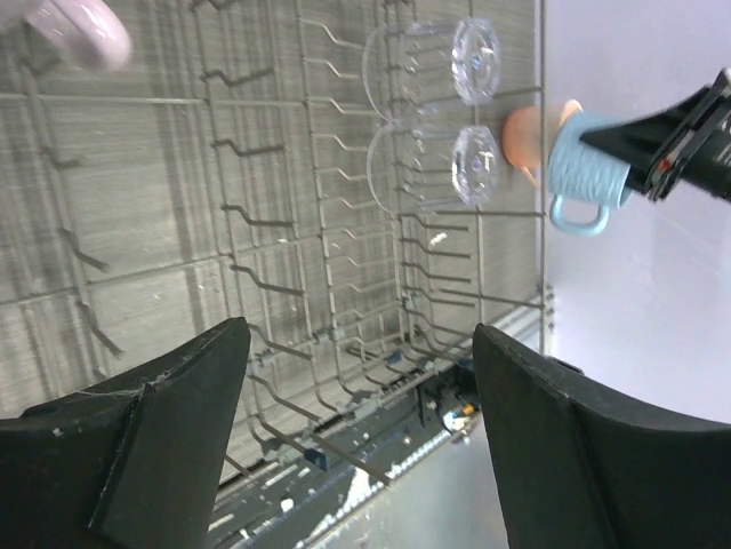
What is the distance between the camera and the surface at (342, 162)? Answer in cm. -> Around 44.0 cm.
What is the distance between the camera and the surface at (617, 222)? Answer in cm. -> Around 73.4 cm.
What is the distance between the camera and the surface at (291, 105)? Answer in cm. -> Around 39.4 cm.
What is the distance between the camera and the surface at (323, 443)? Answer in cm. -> Around 34.6 cm.
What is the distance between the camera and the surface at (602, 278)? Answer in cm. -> Around 77.5 cm.
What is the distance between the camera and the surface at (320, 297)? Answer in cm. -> Around 44.0 cm.
